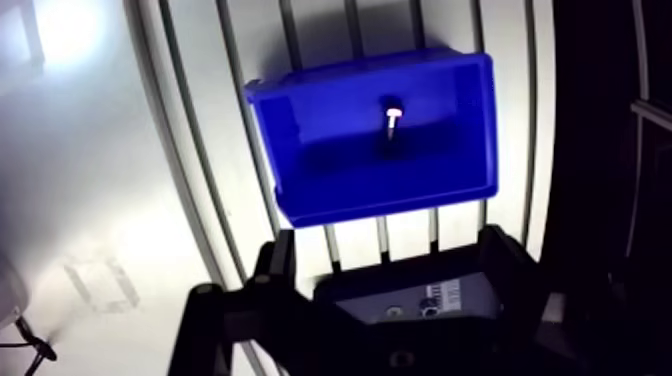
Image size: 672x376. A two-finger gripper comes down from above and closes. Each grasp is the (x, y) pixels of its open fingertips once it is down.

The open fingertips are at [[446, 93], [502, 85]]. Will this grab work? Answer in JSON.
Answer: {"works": true}

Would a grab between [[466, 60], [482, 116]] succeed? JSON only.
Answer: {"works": false, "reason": "too_narrow"}

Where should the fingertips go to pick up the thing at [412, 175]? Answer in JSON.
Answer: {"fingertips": [[378, 34], [395, 91]]}

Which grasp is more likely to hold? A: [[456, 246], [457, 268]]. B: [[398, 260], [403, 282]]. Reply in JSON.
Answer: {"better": "B", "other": "off_balance"}

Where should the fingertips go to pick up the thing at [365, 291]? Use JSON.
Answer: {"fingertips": [[423, 288], [438, 240]]}

